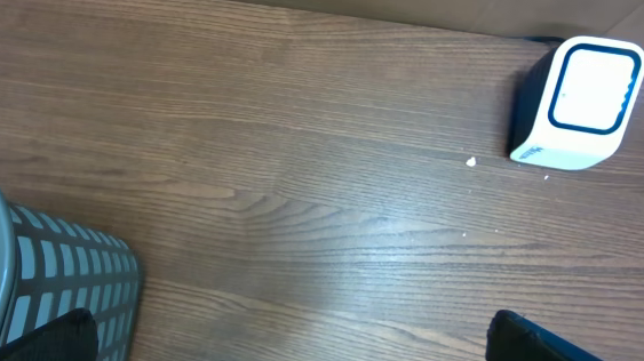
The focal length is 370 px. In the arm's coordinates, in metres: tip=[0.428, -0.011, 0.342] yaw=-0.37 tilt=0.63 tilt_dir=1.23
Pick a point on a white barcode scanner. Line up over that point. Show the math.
White barcode scanner: at (578, 91)
Spot straight below the gripper: (291, 278)
Error right in the picture: about 0.294 m
Error up in the picture: about 0.196 m
Picture right, in the arm's axes = (cos(yaw), sin(yaw)) = (cos(-0.37), sin(-0.37)) = (0.932, -0.362)
Picture up, in the arm's axes = (-sin(yaw), cos(yaw)) = (0.362, 0.932)
Move = error right * picture right + error up * picture up = 0.294 * (0.932, -0.362) + 0.196 * (0.362, 0.932) = (0.345, 0.076) m
Goal = tip + move = (0.428, -0.011) + (0.345, 0.076) = (0.773, 0.065) m
Distance to move = sqrt(0.345^2 + 0.076^2) = 0.353 m
Lined up before the move (within 0.02 m)? 0.353 >= 0.02, so no
